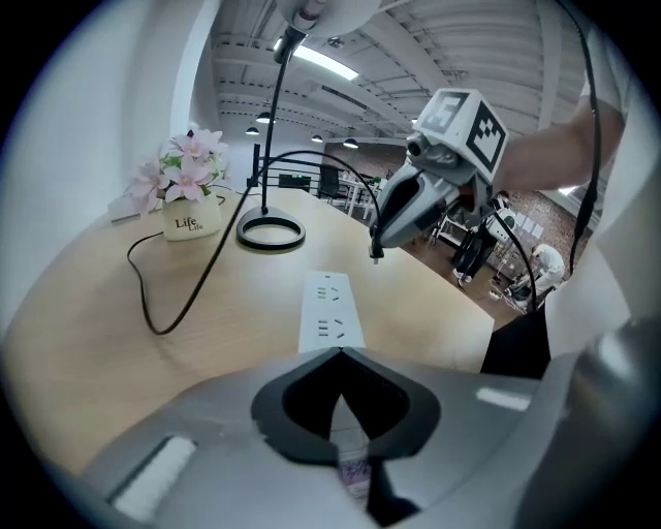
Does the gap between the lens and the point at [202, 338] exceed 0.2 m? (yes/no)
No
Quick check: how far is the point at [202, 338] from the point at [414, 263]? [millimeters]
~396 mm
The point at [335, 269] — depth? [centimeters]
~25.0 cm
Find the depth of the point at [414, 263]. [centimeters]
~34.4 cm
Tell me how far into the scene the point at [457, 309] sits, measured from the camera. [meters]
~0.231 m
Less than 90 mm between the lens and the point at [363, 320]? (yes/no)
No
